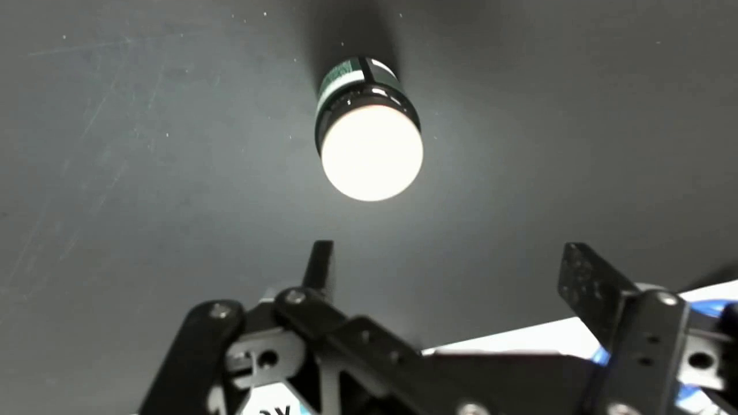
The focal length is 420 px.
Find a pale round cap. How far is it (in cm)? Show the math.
Location: (372, 143)
Edge pixels: (321, 153), (422, 153)
Size in pixels = 422 - 321 = 101 px
Actual size: about 5.5 cm
Distance = focal length * actual size / size in pixels = 420 * 5.5 / 101 = 22.9 cm
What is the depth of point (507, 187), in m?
0.381
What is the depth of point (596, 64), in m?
0.330
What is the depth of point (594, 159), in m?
0.375
